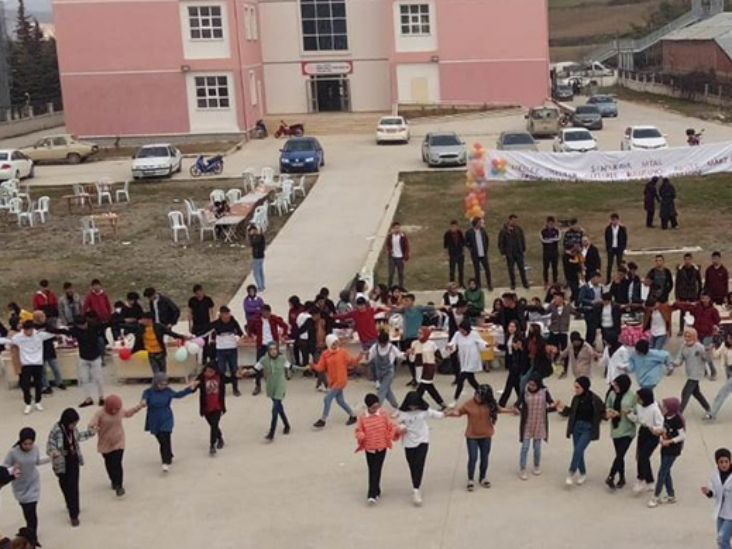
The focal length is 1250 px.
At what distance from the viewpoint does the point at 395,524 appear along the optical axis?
41.1 feet

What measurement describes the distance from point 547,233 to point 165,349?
7328mm

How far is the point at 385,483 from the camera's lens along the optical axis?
45.4 feet

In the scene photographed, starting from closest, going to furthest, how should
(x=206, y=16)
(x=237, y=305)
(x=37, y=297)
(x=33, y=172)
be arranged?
(x=37, y=297) < (x=237, y=305) < (x=33, y=172) < (x=206, y=16)

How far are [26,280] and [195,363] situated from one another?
884 cm

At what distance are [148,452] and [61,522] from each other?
241cm

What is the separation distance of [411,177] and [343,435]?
24.0 meters

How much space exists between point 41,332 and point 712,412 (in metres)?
9.23

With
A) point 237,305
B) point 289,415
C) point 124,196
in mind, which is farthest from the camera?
point 124,196

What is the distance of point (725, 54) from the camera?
209 feet

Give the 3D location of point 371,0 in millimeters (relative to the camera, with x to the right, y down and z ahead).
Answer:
(379, -12846, 60693)

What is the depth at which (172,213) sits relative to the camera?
29.8 meters

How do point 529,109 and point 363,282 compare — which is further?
point 529,109

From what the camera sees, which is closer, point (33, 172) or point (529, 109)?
point (33, 172)

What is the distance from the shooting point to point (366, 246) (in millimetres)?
28248

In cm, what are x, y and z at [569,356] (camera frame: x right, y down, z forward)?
(291, 117, 1771)

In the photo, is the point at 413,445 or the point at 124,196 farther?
the point at 124,196

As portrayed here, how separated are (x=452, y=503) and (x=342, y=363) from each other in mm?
3214

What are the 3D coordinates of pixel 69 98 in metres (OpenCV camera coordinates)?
(-12.29, -7.30, 55.32)

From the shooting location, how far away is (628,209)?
30.9 metres

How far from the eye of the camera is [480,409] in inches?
516

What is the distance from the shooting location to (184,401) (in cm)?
1789

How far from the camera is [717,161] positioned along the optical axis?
91.9ft
